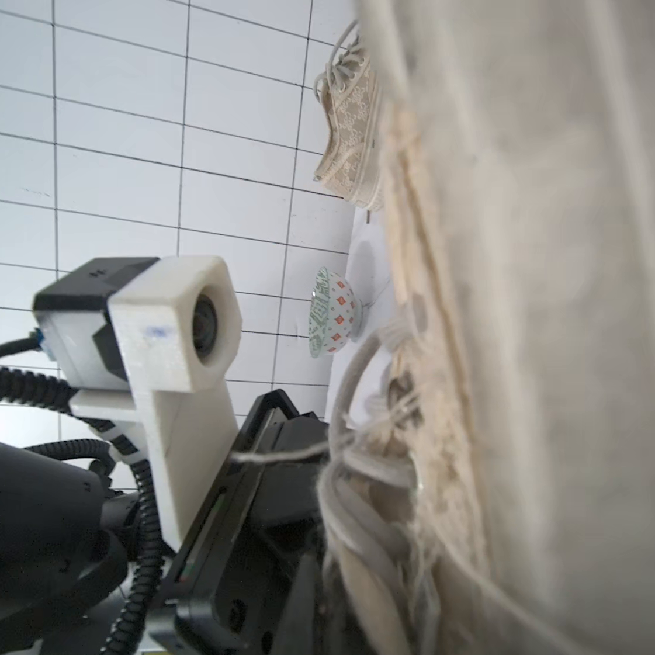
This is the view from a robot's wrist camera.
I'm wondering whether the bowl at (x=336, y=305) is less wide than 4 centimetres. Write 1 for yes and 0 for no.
0
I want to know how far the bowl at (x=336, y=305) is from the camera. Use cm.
49.4
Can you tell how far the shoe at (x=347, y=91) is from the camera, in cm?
42.4
